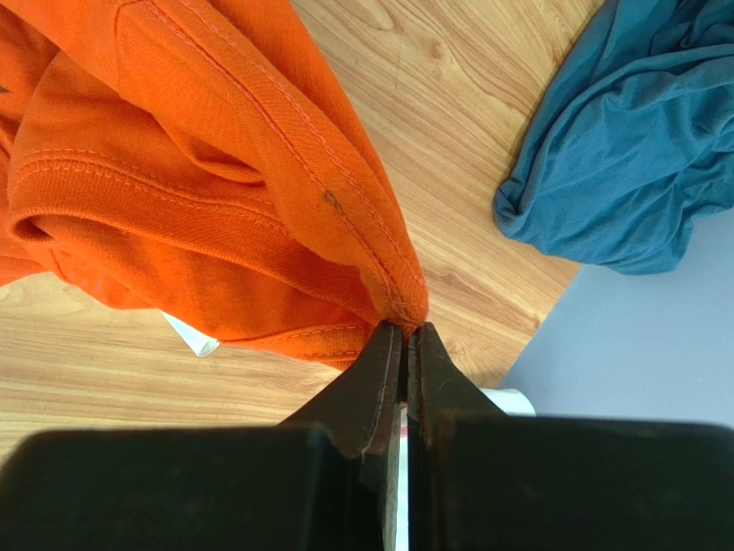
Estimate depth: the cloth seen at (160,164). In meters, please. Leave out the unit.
0.176
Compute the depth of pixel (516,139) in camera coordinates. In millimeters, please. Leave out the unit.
343
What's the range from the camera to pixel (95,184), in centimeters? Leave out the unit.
17.2
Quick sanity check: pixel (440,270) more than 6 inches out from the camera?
yes
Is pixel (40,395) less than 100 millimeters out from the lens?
no
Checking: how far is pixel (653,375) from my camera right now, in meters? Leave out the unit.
0.454
